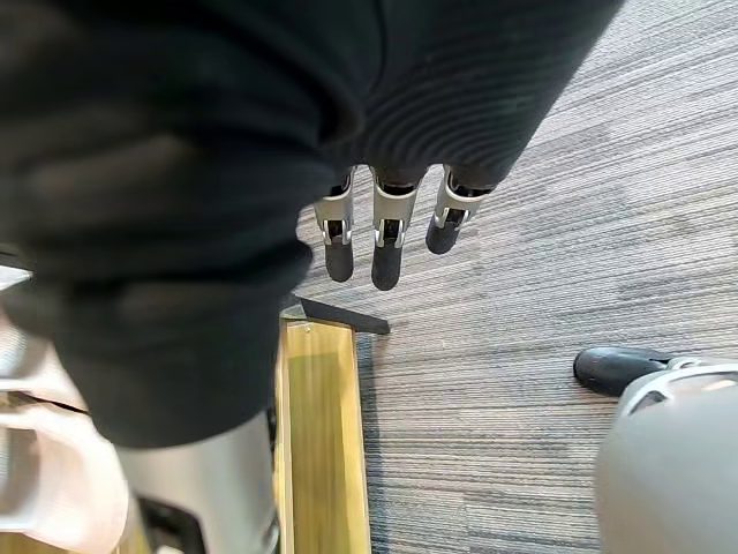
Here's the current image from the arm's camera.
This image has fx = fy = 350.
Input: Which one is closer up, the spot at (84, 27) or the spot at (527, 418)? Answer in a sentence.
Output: That's the spot at (84, 27).
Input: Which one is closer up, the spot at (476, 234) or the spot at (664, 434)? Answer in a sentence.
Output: That's the spot at (664, 434).
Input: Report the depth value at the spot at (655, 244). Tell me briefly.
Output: Estimated at 0.477 meters.
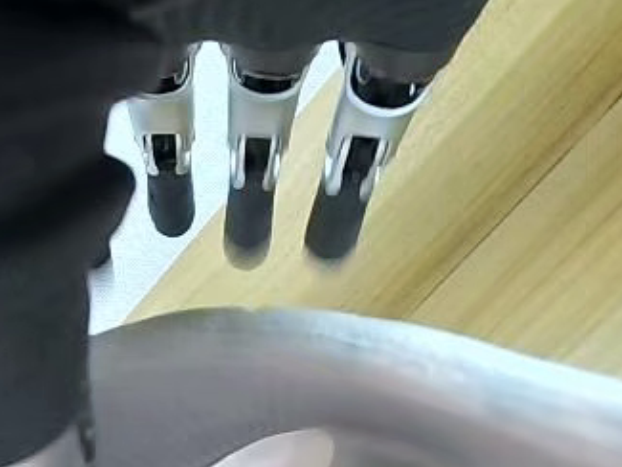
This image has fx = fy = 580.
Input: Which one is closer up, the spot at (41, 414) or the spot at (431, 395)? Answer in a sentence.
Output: That's the spot at (41, 414).
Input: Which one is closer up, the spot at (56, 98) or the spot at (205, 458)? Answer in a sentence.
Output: That's the spot at (56, 98).
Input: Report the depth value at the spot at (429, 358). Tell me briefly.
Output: Estimated at 0.115 meters.
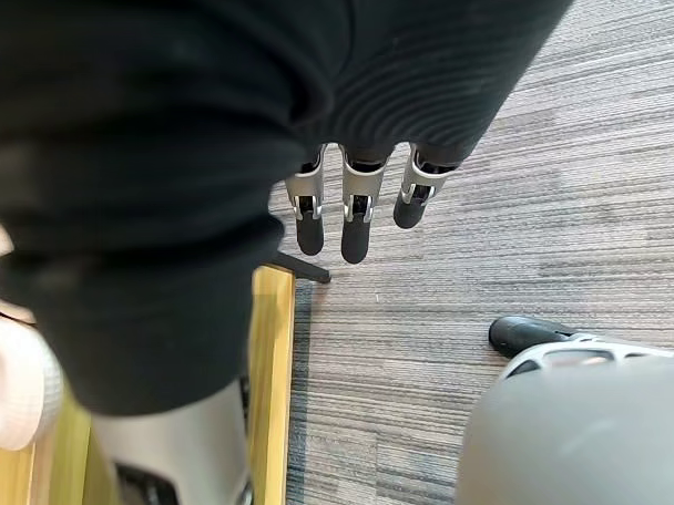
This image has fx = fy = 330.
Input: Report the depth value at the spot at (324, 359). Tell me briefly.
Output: Estimated at 0.636 meters.
